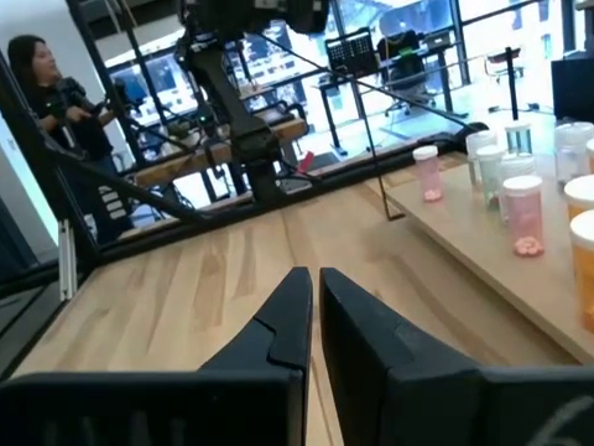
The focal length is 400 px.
Estimate depth: the spot at (37,236). 354.7cm
Estimate depth: the spot at (442,43). 356.1cm
Estimate depth: the spot at (175,423). 3.3cm
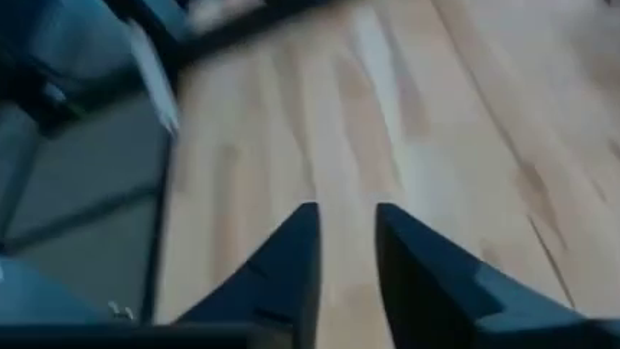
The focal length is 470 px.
Estimate depth: the spot at (466,287). 6.7cm
Estimate depth: the spot at (121,130). 73.8cm
Estimate depth: the spot at (281,144). 54.7cm
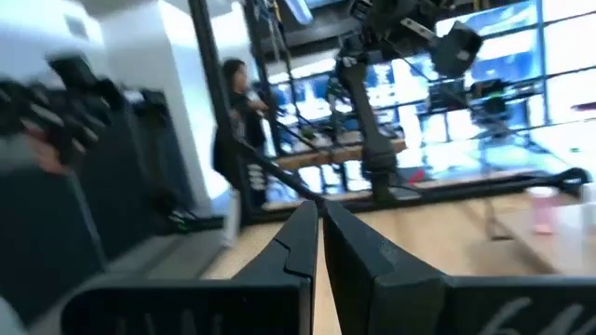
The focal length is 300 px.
Estimate depth: the spot at (69,257). 239.9cm
Estimate depth: the spot at (120,172). 297.4cm
Estimate depth: the spot at (137,50). 342.5cm
